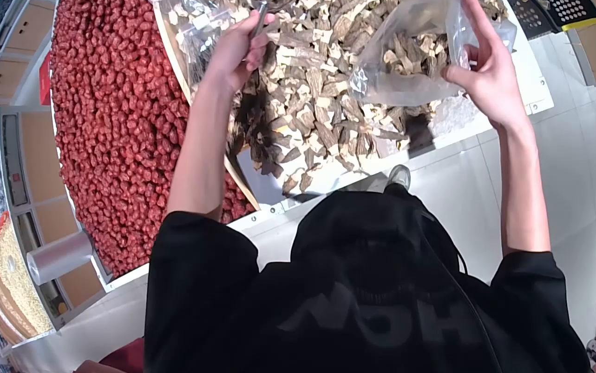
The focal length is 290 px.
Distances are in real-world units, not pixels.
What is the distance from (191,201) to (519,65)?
715mm

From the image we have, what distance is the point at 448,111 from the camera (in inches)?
20.28

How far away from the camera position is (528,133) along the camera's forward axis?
0.709 feet

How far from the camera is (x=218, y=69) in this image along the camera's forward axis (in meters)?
0.34

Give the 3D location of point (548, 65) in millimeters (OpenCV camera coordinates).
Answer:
(1447, -797, 1094)

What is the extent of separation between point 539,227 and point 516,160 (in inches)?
3.74

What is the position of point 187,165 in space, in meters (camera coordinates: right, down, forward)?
(-0.145, -0.028, 0.351)

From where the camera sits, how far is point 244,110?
0.52 meters

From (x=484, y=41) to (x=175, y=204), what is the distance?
1.357 ft

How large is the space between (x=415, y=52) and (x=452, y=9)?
0.18 meters

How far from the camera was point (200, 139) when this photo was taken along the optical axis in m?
0.35

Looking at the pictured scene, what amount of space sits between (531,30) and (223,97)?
1.26m

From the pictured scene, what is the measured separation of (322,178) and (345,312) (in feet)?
1.21

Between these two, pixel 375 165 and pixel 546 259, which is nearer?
pixel 546 259

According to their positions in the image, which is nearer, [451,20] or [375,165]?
[451,20]

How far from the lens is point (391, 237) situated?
0.43 meters

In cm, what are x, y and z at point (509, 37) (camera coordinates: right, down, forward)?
(33.8, -26.9, 33.3)

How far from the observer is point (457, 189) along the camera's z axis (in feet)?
4.52

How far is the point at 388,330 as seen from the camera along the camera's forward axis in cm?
22.6

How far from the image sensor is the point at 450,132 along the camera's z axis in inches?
20.58
